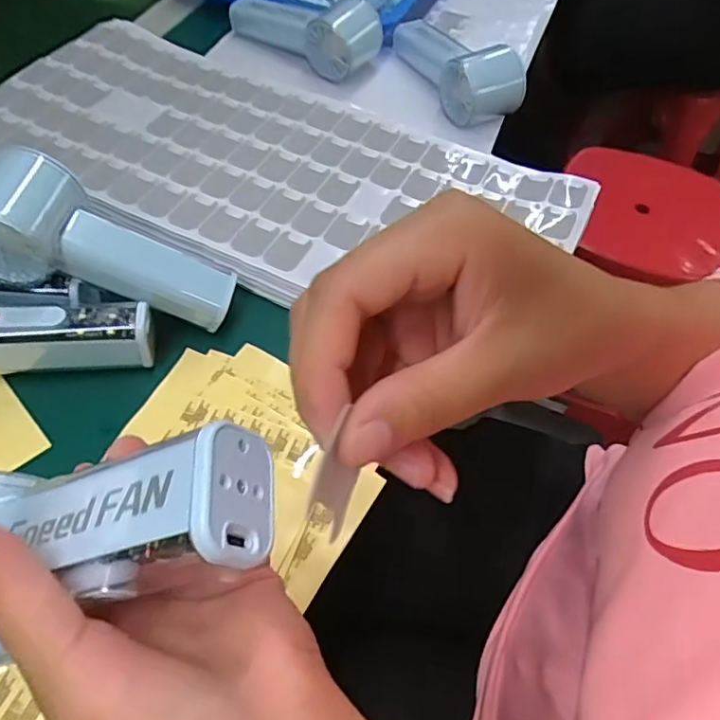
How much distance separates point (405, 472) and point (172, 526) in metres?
0.066

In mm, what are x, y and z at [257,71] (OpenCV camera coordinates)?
(-104, -292, 574)

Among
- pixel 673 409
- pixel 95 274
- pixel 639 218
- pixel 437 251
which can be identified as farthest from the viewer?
pixel 639 218

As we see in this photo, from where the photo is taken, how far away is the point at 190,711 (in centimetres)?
15.5

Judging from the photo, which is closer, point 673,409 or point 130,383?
point 673,409

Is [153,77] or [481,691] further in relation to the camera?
[153,77]

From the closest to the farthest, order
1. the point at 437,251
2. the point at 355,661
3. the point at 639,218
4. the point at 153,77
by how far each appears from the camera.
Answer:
the point at 437,251
the point at 355,661
the point at 153,77
the point at 639,218

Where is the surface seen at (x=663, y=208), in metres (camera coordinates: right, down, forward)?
(0.471, -0.235, 0.871)

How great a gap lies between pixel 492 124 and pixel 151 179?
29.5 centimetres

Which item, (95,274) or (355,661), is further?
(355,661)

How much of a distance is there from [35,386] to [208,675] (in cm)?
25.0

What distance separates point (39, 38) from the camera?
0.779 metres

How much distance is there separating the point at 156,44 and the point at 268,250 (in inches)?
11.59

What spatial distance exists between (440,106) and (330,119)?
0.111 m

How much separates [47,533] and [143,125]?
384mm

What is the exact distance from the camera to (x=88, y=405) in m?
0.347

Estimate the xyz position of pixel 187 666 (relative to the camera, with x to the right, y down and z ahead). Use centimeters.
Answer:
(-4.9, 8.6, 16.7)

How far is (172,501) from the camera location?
159 mm

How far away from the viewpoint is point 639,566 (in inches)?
8.44

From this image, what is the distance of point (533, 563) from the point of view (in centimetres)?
39.2

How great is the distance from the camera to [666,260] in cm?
86.0

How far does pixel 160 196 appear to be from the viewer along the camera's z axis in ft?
1.378

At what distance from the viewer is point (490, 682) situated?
14.31 inches
